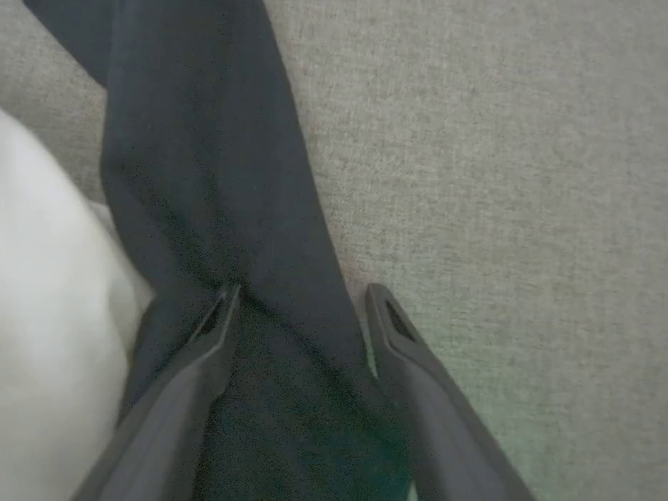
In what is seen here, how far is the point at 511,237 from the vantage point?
0.12 meters

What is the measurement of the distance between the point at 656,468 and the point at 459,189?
0.11 meters

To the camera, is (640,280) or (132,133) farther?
(640,280)

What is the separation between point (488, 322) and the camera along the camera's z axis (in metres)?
0.11

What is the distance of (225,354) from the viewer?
0.271 ft

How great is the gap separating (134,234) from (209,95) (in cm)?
4.7

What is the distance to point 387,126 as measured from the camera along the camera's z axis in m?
0.11

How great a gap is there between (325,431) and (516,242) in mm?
81

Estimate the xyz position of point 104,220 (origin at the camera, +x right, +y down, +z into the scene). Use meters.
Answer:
(-0.064, -0.008, 0.091)

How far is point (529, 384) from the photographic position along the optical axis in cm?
10.7

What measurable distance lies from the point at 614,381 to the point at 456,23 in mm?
133

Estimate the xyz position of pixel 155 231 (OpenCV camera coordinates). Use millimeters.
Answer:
(-49, -5, 92)

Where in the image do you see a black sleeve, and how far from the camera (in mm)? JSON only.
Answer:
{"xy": [208, 172], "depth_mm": 98}

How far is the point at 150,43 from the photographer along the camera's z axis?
0.10 m

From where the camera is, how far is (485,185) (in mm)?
116

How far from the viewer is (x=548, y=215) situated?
119mm

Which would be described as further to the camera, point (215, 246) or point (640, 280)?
point (640, 280)

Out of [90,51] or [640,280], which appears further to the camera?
[640,280]
